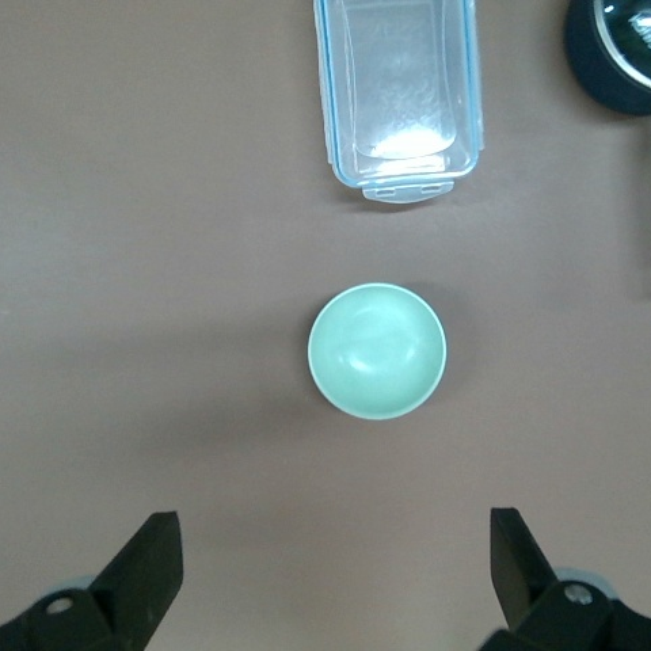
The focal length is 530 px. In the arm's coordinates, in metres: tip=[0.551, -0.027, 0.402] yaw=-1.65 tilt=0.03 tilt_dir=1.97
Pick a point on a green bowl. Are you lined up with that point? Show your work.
Green bowl: at (377, 339)
Where the gripper would land: (365, 336)
Gap right in the image: about 0.012 m
Gap up in the image: about -0.004 m
Image right, in the arm's axes = (cos(yaw), sin(yaw)) = (cos(-1.65), sin(-1.65)) = (-0.079, -0.997)
Image up, in the arm's axes = (-sin(yaw), cos(yaw)) = (0.997, -0.079)
Move = gap right * image right + gap up * image up = 0.012 * (-0.079, -0.997) + (-0.004) * (0.997, -0.079) = (-0.005, -0.012) m
Goal = tip + move = (0.551, -0.027) + (-0.005, -0.012) = (0.546, -0.039) m
Length of the move = sqrt((-0.005)^2 + (-0.012)^2) = 0.013 m
Lined up (within 0.02 m)? 0.013 < 0.02, so yes
